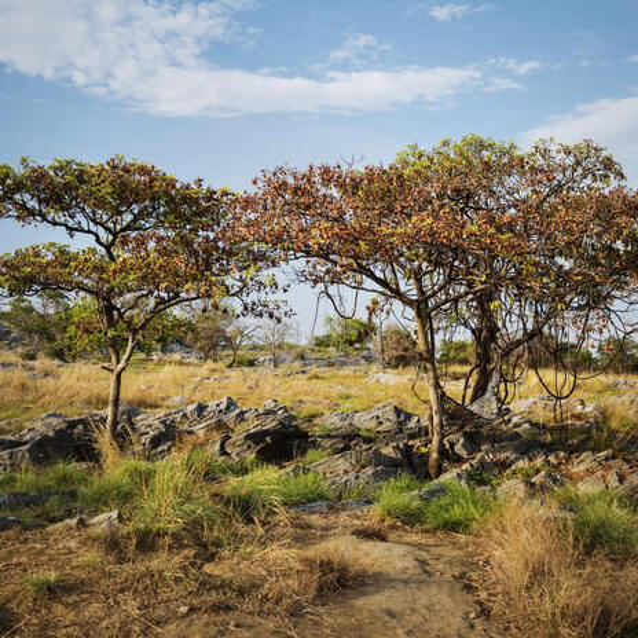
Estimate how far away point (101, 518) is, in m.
5.89
